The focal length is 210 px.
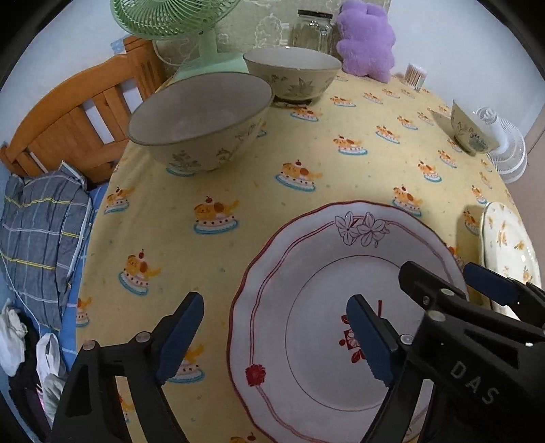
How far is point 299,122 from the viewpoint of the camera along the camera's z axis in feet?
0.74

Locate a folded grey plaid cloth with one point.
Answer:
[37,218]

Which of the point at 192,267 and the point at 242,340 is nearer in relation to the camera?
the point at 242,340

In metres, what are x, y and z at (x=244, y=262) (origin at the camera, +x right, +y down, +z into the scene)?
(-0.022, 0.018, 0.149)

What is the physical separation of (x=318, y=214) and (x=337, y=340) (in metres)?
0.08

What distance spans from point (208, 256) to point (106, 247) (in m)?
0.11

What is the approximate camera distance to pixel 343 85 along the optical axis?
0.958 ft

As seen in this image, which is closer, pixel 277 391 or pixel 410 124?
pixel 277 391

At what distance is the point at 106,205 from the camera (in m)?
0.17

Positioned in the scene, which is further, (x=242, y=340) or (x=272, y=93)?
(x=272, y=93)

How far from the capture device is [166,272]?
0.14 metres

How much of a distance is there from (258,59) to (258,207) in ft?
0.71

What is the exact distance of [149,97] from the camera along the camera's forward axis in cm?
14.0

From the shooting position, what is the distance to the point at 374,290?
135 millimetres

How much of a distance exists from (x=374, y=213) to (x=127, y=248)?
0.653ft

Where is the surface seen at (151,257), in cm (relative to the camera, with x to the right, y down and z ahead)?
(-9.9, 1.6, 14.7)

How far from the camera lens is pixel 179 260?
147 millimetres

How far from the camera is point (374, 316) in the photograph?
8.3cm
